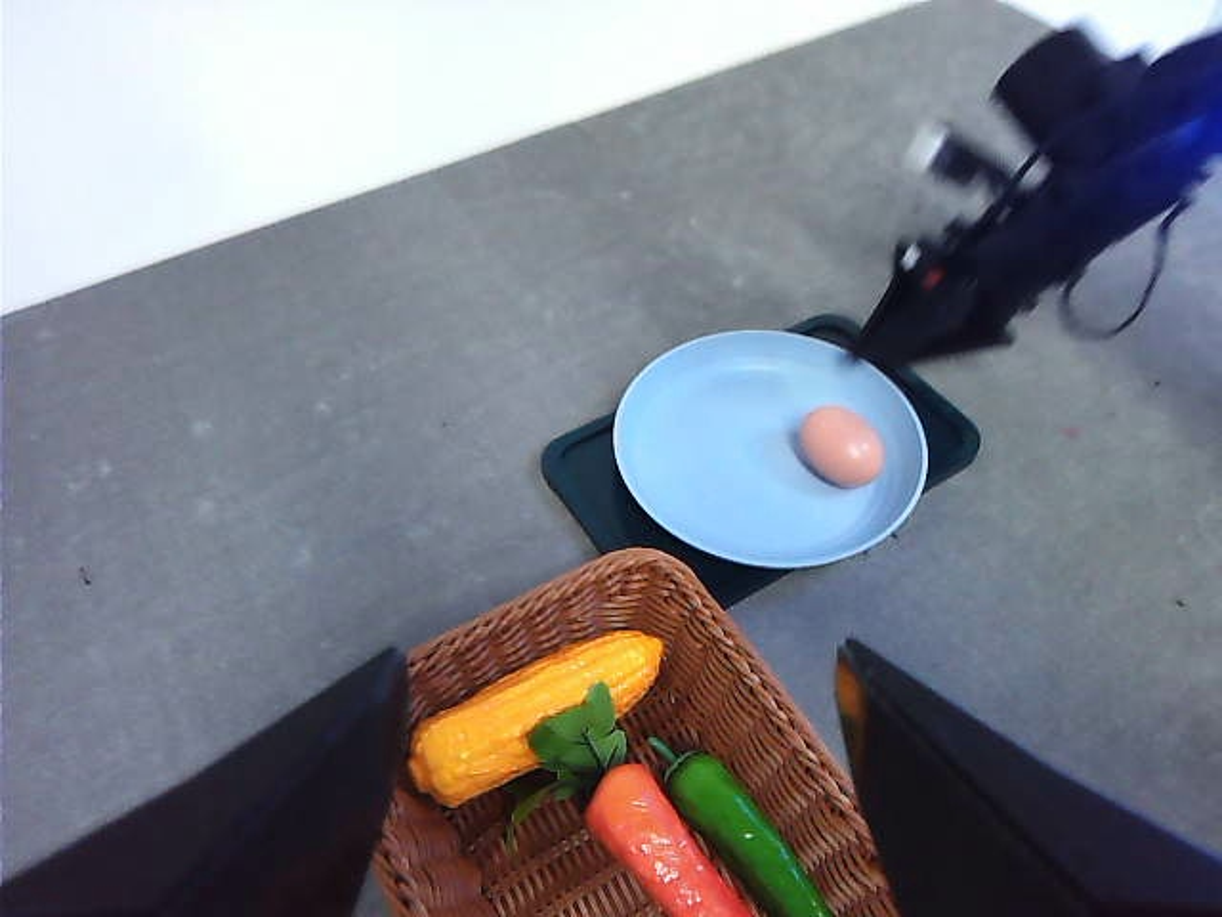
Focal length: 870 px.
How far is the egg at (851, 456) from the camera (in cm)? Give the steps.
True span ≈ 6.2 cm
Edges: (809, 414), (874, 479)
Span in pixels = sqrt((874 - 809)^2 + (479 - 414)^2) = 92 px
Distance = focal length * true span / span in pixels = 870 * 6.2 / 92 = 58.6 cm
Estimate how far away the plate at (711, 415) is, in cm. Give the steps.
True span ≈ 20.6 cm
Edges: (615, 448), (925, 448)
Span in pixels = 925 - 615 = 310 px
Distance = focal length * true span / span in pixels = 870 * 20.6 / 310 = 57.8 cm
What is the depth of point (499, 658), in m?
0.456
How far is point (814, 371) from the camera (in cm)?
63.6
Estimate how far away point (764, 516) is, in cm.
56.1
